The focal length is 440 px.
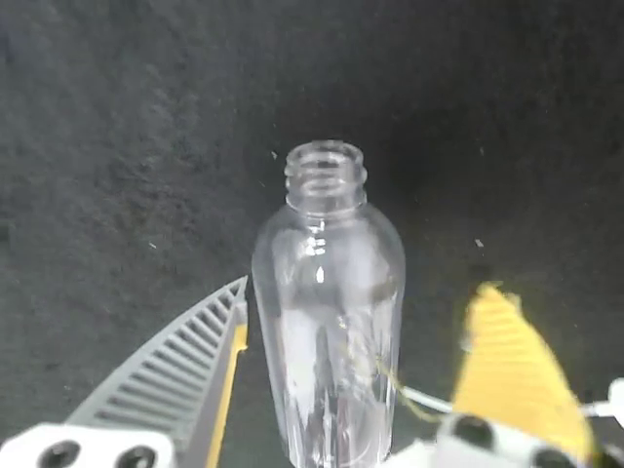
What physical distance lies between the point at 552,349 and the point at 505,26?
128 mm

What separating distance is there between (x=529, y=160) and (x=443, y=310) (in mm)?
61

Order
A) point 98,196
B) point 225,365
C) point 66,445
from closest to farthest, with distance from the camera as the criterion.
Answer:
point 66,445 → point 225,365 → point 98,196

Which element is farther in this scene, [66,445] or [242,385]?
[242,385]

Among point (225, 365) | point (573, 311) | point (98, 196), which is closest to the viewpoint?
point (225, 365)

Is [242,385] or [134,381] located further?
[242,385]

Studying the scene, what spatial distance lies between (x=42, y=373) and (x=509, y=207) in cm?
17.4

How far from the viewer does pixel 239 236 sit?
0.140m

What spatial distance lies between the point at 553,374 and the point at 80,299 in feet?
0.452

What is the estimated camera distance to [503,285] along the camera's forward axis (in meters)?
0.158

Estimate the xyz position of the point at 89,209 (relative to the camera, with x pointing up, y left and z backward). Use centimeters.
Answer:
(0.6, 6.3, -13.1)

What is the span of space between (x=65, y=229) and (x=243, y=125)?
6.3 centimetres

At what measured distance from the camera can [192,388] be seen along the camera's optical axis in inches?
3.53

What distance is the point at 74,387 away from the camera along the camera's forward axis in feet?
0.553

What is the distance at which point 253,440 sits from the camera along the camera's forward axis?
0.630 feet

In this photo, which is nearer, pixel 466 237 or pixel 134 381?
pixel 134 381

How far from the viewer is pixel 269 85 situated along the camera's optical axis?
117 mm

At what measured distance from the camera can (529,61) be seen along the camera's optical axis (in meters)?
0.119

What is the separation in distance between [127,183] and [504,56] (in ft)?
0.360

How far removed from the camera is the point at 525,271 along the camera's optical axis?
15.6cm

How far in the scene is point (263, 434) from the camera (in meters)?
0.191

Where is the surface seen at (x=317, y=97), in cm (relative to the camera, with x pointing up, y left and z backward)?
(3.5, -0.4, -12.0)

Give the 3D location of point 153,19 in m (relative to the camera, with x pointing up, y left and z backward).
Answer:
(0.050, 0.036, -0.107)
